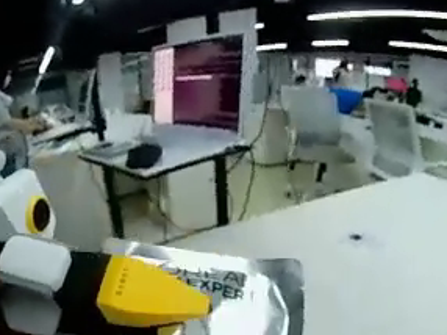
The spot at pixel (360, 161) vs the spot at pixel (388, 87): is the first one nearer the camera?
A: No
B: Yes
B: Yes
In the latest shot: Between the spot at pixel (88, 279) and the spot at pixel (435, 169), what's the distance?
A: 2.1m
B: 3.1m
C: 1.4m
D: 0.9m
A: 2.1m
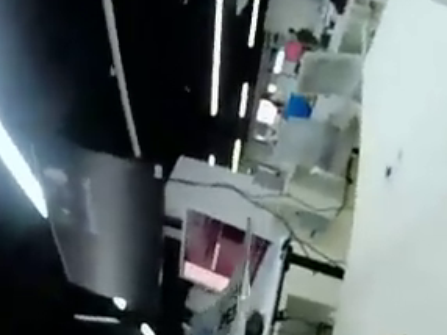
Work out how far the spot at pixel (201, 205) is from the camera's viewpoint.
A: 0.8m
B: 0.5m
A: 0.8m
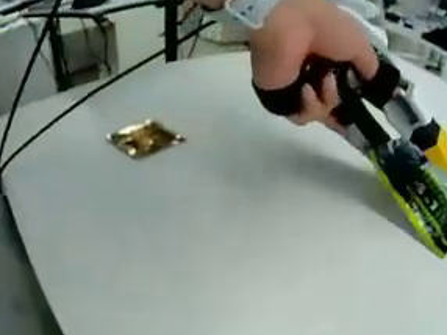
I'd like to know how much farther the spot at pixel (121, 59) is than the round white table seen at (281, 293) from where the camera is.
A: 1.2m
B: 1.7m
B: 1.7m
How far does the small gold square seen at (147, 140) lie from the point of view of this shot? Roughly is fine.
0.3m
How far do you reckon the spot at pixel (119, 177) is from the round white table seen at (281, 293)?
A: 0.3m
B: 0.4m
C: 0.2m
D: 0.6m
C: 0.2m
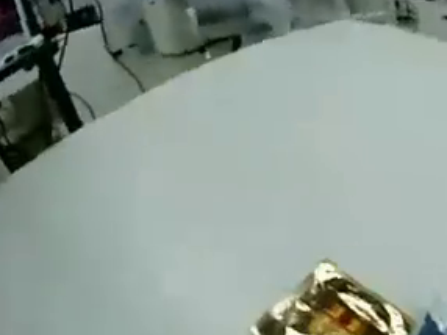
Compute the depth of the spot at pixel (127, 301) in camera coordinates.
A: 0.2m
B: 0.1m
A: 0.2m
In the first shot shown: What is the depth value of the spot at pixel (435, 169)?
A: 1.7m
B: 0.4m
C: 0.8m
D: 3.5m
A: 1.7m
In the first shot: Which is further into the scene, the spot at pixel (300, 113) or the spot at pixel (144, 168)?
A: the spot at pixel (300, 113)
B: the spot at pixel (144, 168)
A: the spot at pixel (300, 113)
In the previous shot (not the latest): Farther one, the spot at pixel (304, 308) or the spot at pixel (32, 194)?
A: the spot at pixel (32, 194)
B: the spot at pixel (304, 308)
A: the spot at pixel (32, 194)
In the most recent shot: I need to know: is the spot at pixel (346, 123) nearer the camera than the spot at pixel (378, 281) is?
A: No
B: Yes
A: No
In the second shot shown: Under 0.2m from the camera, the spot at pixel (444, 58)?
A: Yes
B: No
B: No
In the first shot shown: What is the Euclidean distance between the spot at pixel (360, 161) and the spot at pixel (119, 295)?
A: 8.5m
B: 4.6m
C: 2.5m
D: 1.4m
C: 2.5m
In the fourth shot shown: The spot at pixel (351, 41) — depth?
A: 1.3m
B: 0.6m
B: 0.6m
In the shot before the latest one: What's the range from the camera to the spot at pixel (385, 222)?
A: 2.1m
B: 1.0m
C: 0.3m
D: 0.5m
C: 0.3m
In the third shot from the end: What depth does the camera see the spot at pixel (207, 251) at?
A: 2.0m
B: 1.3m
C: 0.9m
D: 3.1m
C: 0.9m
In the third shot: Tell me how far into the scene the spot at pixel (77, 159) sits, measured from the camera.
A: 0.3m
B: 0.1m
A: 0.3m
